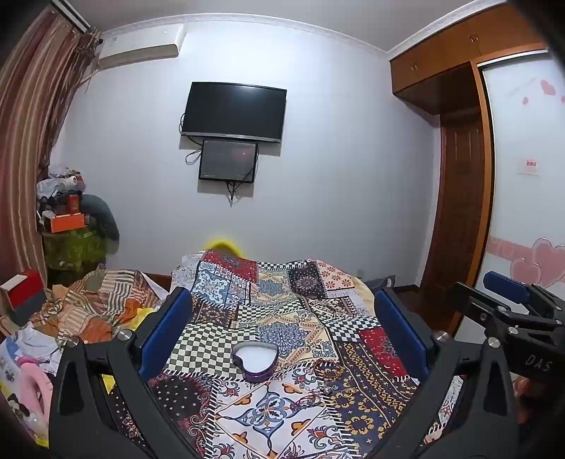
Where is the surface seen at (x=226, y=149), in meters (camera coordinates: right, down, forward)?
(-0.393, -0.543, 1.410)

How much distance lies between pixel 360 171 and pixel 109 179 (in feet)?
6.86

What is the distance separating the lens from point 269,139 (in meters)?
1.46

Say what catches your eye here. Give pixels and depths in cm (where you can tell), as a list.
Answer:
- TV (233, 111): 137.0 cm
- wardrobe (522, 176)
- purple heart-shaped box (255, 360): 38.7 cm
- patchwork cloth (283, 416)

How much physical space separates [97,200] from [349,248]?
2.07 m

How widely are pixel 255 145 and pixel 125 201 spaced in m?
1.10

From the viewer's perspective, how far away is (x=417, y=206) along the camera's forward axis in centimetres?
192.1

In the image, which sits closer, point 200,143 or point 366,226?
point 200,143

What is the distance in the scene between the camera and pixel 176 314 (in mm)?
91

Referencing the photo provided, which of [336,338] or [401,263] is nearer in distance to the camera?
[336,338]

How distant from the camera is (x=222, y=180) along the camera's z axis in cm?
145.7

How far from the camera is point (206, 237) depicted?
1.57 meters

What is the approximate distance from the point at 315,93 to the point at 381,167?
2.839ft

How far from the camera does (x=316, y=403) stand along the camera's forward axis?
264mm

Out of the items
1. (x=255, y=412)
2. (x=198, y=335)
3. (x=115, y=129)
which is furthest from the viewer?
(x=115, y=129)

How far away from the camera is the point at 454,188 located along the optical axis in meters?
1.63

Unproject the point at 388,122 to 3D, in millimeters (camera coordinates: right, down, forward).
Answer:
(986, -984, 1696)

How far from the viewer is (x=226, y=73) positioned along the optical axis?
1352 millimetres
